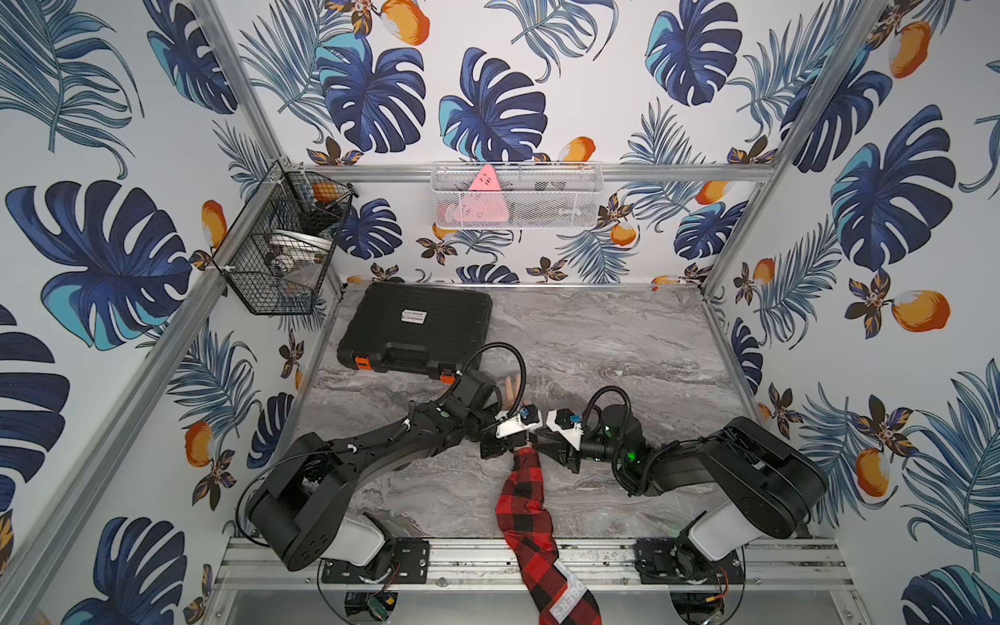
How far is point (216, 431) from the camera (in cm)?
74.8
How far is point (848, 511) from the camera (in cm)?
75.4
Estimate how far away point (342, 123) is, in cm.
87.4
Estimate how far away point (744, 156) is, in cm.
93.8
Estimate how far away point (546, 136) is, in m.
0.896
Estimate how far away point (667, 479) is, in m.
0.634
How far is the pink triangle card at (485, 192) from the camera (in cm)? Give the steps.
Endpoints: (485, 163), (485, 222)
Actual size ≈ 13.6 cm
Size in pixels = 222 - 163 = 59 px
Focal length ≈ 390 px
Distance = focal length · actual size / size in pixels = 390 · 13.6 / 59 = 89.9 cm
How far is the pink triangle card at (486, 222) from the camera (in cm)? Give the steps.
Endpoints: (464, 222), (507, 222)
Actual size ≈ 10.0 cm
Size in pixels = 507 - 464 = 43 px
Distance = focal length · actual size / size in pixels = 390 · 10.0 / 43 = 90.7 cm
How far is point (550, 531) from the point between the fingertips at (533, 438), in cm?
18.2
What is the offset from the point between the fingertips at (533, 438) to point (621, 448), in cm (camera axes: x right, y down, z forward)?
15.0, -2.1, -13.5
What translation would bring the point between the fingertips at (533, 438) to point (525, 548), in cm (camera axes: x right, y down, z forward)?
-2.1, 18.9, -8.9
